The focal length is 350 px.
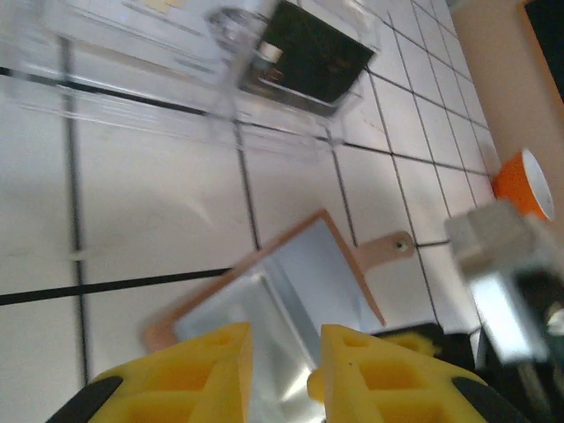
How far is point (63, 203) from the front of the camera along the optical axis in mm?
154

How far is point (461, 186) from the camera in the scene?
47.5 cm

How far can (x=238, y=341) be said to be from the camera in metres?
0.079

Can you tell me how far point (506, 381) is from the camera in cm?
12.6

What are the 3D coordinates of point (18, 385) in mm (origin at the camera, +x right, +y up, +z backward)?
(-97, -64, -128)

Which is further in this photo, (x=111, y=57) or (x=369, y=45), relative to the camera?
(x=369, y=45)

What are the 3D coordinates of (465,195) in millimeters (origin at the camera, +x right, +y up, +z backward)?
(255, 25, -476)

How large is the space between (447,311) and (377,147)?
180mm

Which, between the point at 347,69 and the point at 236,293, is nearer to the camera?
the point at 236,293

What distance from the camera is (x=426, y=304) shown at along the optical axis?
32.9cm

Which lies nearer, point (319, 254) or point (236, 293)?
point (236, 293)

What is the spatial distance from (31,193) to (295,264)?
0.149m

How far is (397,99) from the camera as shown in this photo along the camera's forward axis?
41.6 cm

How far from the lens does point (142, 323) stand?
0.162 meters

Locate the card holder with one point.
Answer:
(305, 273)

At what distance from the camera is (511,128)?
26.02 inches

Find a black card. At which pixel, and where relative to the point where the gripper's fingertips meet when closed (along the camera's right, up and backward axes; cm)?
[313, 53], offset (1.9, 13.2, -11.8)

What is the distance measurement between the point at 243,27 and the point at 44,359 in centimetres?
17.7

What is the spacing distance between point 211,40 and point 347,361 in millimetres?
169
